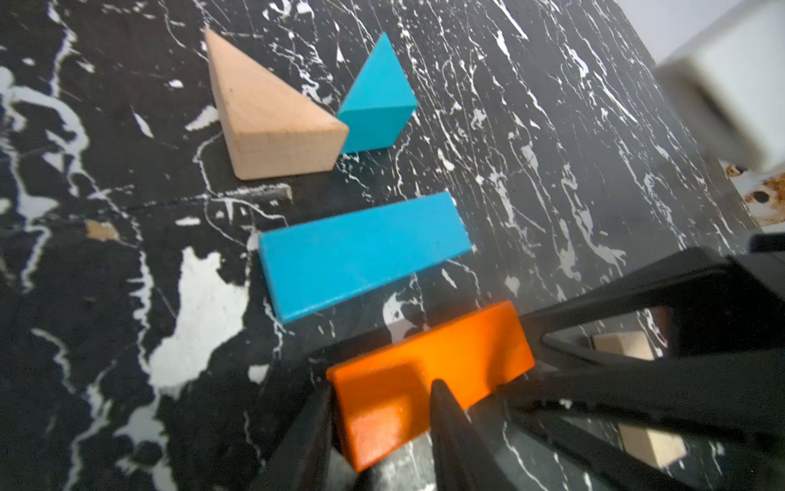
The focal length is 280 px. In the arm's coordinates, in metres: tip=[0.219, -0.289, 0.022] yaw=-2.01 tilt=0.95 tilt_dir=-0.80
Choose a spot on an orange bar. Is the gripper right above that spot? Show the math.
Orange bar: pixel (475, 352)
Going straight down, the gripper lands at: (384, 394)
Offset right in the picture: about 0.033 m
Offset up in the picture: about 0.012 m
Picture right, in the arm's axes = (cos(yaw), sin(yaw)) = (cos(-2.01), sin(-2.01)) = (-0.425, -0.905)
Picture up, in the arm's axes = (-sin(yaw), cos(yaw)) = (0.905, -0.425)
Move = offset right * picture right + offset up * picture up = 0.033 * (-0.425, -0.905) + 0.012 * (0.905, -0.425) = (-0.003, -0.035) m
Target = tip + move = (0.219, -0.289) + (-0.003, -0.035) = (0.216, -0.324) m
Distance to move = sqrt((-0.003)^2 + (-0.035)^2) = 0.035 m
Lined up (within 0.02 m)? 0.035 >= 0.02, so no
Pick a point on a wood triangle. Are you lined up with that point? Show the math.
Wood triangle: pixel (284, 137)
Going straight down, the gripper lands at: (384, 394)
Offset right in the picture: about -0.045 m
Offset up in the picture: about 0.077 m
Picture right, in the arm's axes = (cos(yaw), sin(yaw)) = (cos(-2.01), sin(-2.01)) = (-0.425, -0.905)
Picture up, in the arm's axes = (-sin(yaw), cos(yaw)) = (0.905, -0.425)
Move = offset right * picture right + offset up * picture up = -0.045 * (-0.425, -0.905) + 0.077 * (0.905, -0.425) = (0.089, 0.008) m
Target = tip + move = (0.219, -0.289) + (0.089, 0.008) = (0.308, -0.281) m
Distance to move = sqrt(0.089^2 + 0.008^2) = 0.089 m
Lined up (within 0.02 m)? 0.089 >= 0.02, so no
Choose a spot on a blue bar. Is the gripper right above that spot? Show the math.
Blue bar: pixel (328, 260)
Going straight down, the gripper lands at: (384, 394)
Offset right in the picture: about -0.023 m
Offset up in the picture: about 0.042 m
Picture right, in the arm's axes = (cos(yaw), sin(yaw)) = (cos(-2.01), sin(-2.01)) = (-0.425, -0.905)
Picture up, in the arm's axes = (-sin(yaw), cos(yaw)) = (0.905, -0.425)
Move = offset right * picture right + offset up * picture up = -0.023 * (-0.425, -0.905) + 0.042 * (0.905, -0.425) = (0.048, 0.003) m
Target = tip + move = (0.219, -0.289) + (0.048, 0.003) = (0.267, -0.286) m
Distance to move = sqrt(0.048^2 + 0.003^2) = 0.048 m
Lined up (within 0.02 m)? 0.048 >= 0.02, so no
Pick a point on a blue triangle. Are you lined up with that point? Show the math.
Blue triangle: pixel (380, 103)
Going straight down, the gripper lands at: (384, 394)
Offset right in the picture: about -0.011 m
Offset up in the picture: about 0.102 m
Picture right, in the arm's axes = (cos(yaw), sin(yaw)) = (cos(-2.01), sin(-2.01)) = (-0.425, -0.905)
Picture up, in the arm's axes = (-sin(yaw), cos(yaw)) = (0.905, -0.425)
Move = offset right * picture right + offset up * picture up = -0.011 * (-0.425, -0.905) + 0.102 * (0.905, -0.425) = (0.097, -0.033) m
Target = tip + move = (0.219, -0.289) + (0.097, -0.033) = (0.316, -0.322) m
Distance to move = sqrt(0.097^2 + (-0.033)^2) = 0.102 m
Lined up (within 0.02 m)? 0.102 >= 0.02, so no
